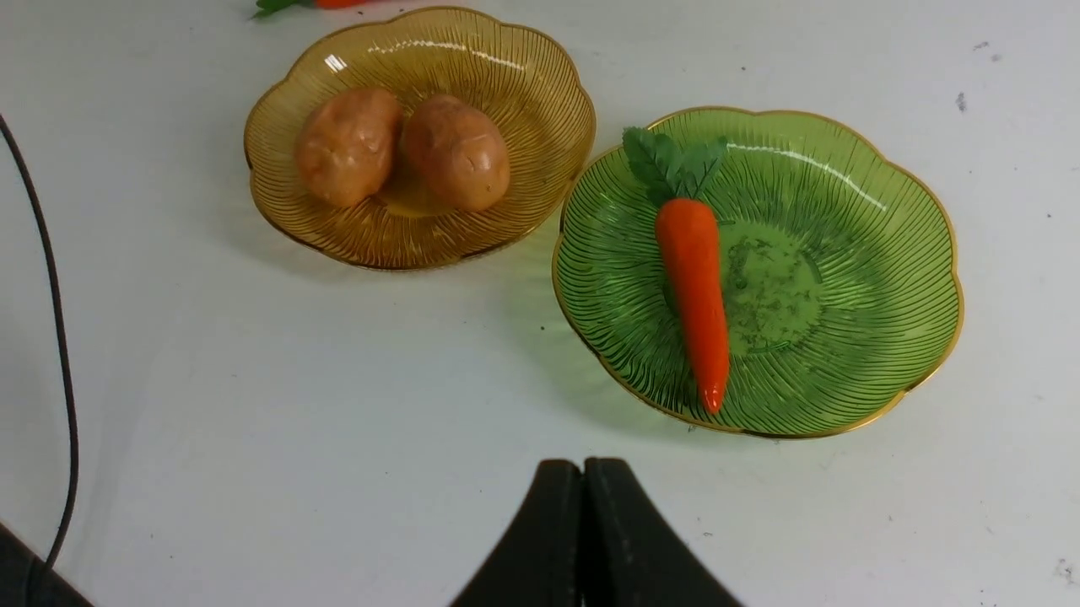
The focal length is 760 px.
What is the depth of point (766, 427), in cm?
44.1
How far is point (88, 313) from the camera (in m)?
0.53
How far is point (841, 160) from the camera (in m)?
0.53
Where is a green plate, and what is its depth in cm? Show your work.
Pixel: (893, 253)
Opposite edges: (552, 261), (959, 284)
Size in pixels = √((959 - 552)² + (284 - 261)²) = 408 px
True size ≈ 24.6 cm
Depth = focal length · true size / size in pixels = 760 · 24.6 / 408 = 45.8 cm
